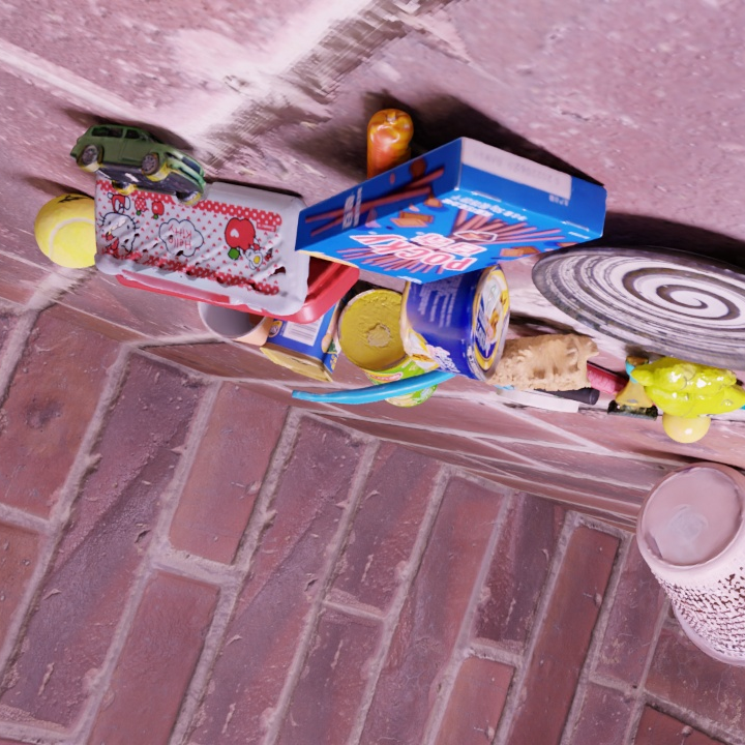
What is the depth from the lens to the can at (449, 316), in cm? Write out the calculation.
Edges: (482, 268), (481, 380)
Actual size across the line of sight ≈ 7.6 cm
Size in pixels = √((482 − 481)² + (380 − 268)²) = 112 px
Focal length ≈ 950 px
Distance from the camera = focal length × actual size ÷ size in pixels = 950 × 7.6 ÷ 112 = 64.5 cm
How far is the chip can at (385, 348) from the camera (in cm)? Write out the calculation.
Edges: (357, 294), (411, 407)
Actual size across the line of sight ≈ 11.8 cm
Size in pixels = √((411 − 357)² + (407 − 294)²) = 125 px
Distance from the camera = focal length × actual size ÷ size in pixels = 950 × 11.8 ÷ 125 = 89.7 cm
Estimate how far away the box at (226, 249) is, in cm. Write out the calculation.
Edges: (96, 220), (358, 270)
Actual size across the line of sight ≈ 19.2 cm
Size in pixels = √((358 − 96)² + (270 − 220)²) = 267 px
Distance from the camera = focal length × actual size ÷ size in pixels = 950 × 19.2 ÷ 267 = 68.3 cm
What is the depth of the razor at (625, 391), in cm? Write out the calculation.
Edges: (632, 355), (632, 416)
Actual size across the line of sight ≈ 4.9 cm
Size in pixels = 416 − 355 = 61 px
Distance from the camera = focal length × actual size ÷ size in pixels = 950 × 4.9 ÷ 61 = 76.3 cm
